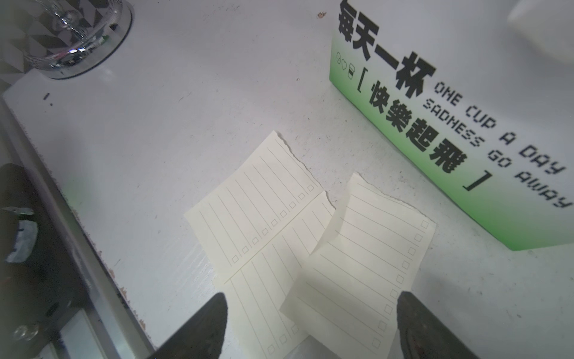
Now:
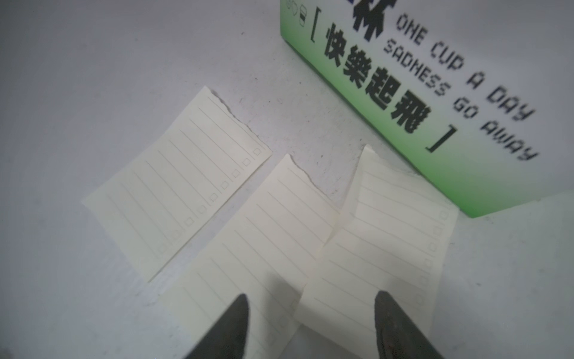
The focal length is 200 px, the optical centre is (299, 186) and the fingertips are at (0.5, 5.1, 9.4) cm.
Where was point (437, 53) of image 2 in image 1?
[472, 113]
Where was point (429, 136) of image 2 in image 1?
[465, 177]
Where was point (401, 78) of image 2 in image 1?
[439, 128]
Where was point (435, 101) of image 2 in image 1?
[470, 150]
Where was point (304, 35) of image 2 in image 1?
[351, 85]
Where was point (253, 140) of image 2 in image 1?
[307, 177]
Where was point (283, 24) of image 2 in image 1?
[332, 73]
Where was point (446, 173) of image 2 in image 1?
[483, 209]
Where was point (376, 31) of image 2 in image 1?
[416, 91]
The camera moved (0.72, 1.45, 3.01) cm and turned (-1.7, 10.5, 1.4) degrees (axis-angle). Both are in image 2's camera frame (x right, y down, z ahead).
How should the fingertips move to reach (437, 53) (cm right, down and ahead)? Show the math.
In image 1: (472, 113)
Lens distortion: small
Corrected for the turn = (472, 113) rotated by (1.7, -10.5, -1.4) degrees = (416, 112)
Disparity in y = 112 - 53 = 59 px
Pixels from centre = 112 - 186 = -74 px
Depth = (focal length * move down - pixels from centre * move ahead) / disparity = (200 * 1.45 - (-74) * 3.01) / 59 = (290 - (-222.74)) / 59 = 512.74 / 59 = 8.7 cm
Right of the camera: about 6.0 cm
Down from the camera: about -5.4 cm
From the fingertips = (right, down, depth) - fingertips = (6.0, -5.4, 8.7) - (0.5, 5.1, 9.4) = (5.5, -10.5, -0.7) cm
Between the fingers? no
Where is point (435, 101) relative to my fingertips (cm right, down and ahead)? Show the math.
In image 1: (470, 150)
Lens distortion: small, but non-square pixels can throw off triangulation
Estimated depth: about 10.5 cm
Right of the camera: about 7.1 cm
Down from the camera: about -4.2 cm
From the fingertips = (right, down, depth) - fingertips = (7.1, -4.2, 10.5) - (0.5, 5.1, 9.4) = (6.6, -9.3, 1.1) cm
Between the fingers? no
